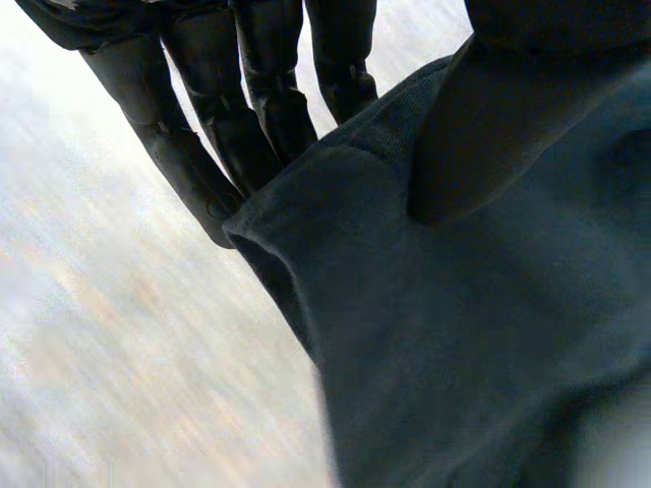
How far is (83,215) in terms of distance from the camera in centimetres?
54.9

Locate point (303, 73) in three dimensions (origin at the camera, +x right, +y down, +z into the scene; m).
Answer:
(-0.037, -0.281, 0.643)

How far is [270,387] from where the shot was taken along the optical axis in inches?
24.25

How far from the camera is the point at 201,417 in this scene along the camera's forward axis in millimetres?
580

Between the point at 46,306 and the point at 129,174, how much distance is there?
21.1 centimetres

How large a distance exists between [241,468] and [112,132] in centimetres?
52.5

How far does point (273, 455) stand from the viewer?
0.609 meters

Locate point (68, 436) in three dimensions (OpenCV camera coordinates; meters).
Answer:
(-0.343, 0.253, 0.527)

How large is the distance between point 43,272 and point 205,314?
0.221m

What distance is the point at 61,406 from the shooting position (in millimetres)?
527

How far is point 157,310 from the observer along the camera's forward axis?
0.572 meters

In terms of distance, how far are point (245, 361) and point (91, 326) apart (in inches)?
8.67

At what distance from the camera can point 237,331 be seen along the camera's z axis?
60.6 centimetres

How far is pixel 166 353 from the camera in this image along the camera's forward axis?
57.3 centimetres

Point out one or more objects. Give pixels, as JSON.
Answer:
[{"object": "garment", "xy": [458, 337]}]
